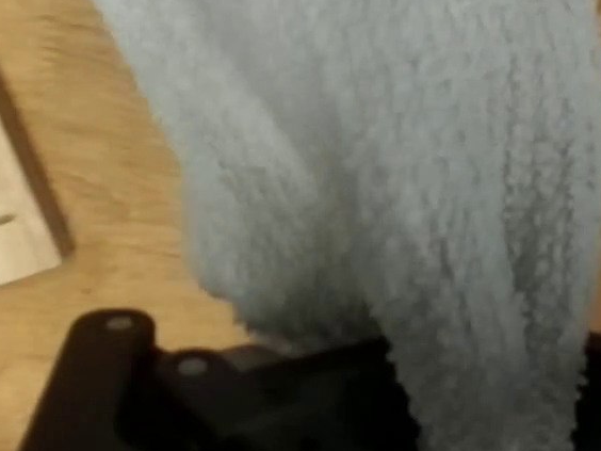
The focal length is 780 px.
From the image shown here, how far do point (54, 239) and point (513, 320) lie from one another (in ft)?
0.59

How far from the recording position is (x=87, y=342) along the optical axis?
11.6cm

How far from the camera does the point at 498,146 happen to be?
114mm

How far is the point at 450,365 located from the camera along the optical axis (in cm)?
12.2

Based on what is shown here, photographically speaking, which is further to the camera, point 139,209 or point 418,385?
point 139,209

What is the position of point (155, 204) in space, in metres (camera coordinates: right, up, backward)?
(-0.049, 0.007, -0.264)

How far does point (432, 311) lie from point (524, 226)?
1.9 cm

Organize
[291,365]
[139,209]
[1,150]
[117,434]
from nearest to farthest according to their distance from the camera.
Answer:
[117,434] < [291,365] < [1,150] < [139,209]

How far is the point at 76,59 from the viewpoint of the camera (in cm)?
24.8

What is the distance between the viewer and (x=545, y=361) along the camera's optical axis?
12.3 cm

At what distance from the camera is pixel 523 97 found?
0.11m

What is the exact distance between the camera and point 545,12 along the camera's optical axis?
0.371 feet

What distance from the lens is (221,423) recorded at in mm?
104

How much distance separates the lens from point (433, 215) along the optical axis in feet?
0.37

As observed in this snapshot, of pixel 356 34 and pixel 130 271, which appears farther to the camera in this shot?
pixel 130 271

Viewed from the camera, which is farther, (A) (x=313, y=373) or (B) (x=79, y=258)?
(B) (x=79, y=258)

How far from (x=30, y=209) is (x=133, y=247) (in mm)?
37

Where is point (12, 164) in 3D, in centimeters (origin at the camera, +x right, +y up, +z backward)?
(-9.1, 1.9, -24.5)

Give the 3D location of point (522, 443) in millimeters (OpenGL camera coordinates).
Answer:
(31, -31, -113)

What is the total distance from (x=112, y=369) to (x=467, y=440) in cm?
4.9

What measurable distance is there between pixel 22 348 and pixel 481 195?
0.21 meters

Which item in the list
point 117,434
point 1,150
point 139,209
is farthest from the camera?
point 139,209

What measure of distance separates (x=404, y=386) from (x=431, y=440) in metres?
0.01
